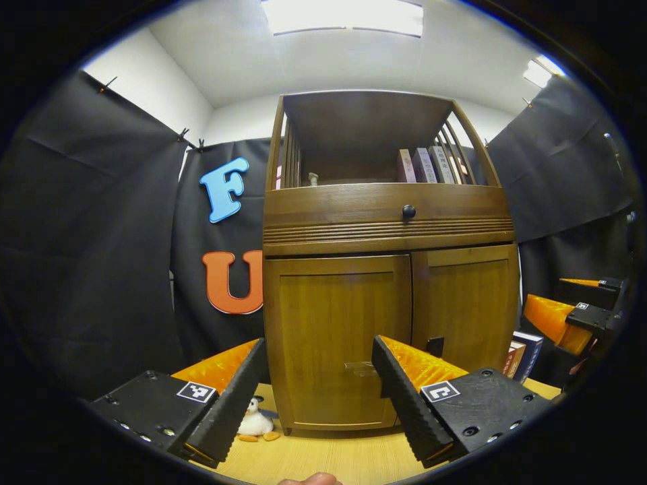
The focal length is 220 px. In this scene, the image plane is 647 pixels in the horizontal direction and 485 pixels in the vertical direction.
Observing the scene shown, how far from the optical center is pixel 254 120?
4.275ft

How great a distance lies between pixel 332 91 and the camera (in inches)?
19.83

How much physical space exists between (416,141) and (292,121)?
475mm

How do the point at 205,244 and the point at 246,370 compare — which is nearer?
the point at 246,370

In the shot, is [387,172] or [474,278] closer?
[474,278]

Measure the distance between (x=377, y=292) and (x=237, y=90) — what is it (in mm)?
1983

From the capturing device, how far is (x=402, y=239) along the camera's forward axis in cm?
35.9

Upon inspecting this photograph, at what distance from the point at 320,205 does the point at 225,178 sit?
72.5cm

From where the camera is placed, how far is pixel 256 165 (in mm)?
917

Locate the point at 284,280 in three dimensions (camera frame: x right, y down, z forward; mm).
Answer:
(-67, 73, 355)

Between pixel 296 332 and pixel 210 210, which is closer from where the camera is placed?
pixel 296 332

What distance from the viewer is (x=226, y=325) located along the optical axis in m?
0.785

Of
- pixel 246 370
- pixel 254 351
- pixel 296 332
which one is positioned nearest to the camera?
pixel 246 370

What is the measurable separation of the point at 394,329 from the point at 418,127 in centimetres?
74.5

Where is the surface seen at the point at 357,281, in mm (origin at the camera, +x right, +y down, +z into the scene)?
(57, 75, 353)

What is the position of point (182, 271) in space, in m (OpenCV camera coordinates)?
(-0.606, 0.142, 0.780)

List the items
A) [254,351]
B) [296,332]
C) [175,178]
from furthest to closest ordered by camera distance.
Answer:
[175,178]
[296,332]
[254,351]

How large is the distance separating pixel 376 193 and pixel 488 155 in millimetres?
368

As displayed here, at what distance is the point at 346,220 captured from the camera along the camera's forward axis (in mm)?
372

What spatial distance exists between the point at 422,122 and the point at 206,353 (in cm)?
140.1

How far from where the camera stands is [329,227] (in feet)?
1.216

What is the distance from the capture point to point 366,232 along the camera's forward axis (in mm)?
365

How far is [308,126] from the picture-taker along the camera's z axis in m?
0.656
